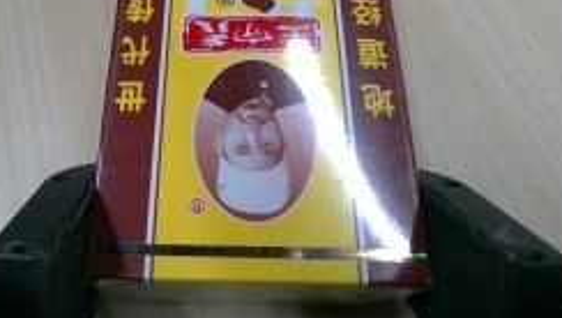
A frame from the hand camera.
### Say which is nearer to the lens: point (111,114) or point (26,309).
point (26,309)

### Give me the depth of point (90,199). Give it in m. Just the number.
0.074

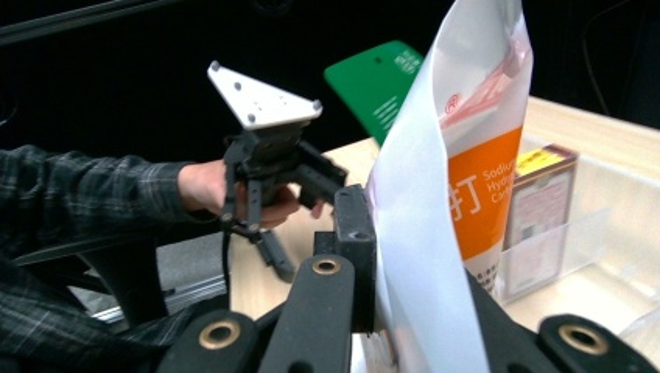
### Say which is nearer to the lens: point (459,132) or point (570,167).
point (459,132)

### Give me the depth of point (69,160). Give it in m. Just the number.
0.442

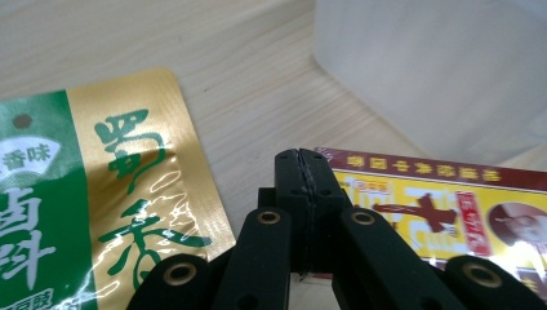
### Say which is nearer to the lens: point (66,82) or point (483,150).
point (483,150)

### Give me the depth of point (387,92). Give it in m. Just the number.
0.151

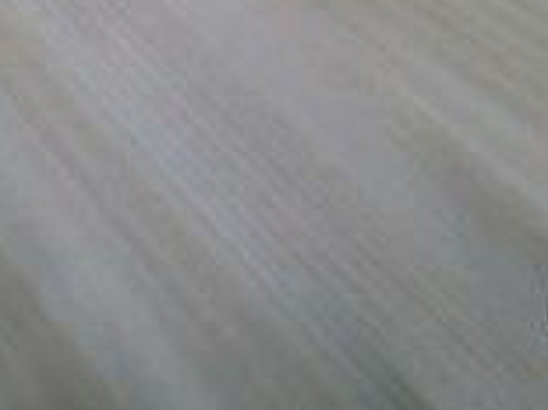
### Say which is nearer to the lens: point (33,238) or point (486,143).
point (33,238)

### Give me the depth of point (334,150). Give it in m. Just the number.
0.149

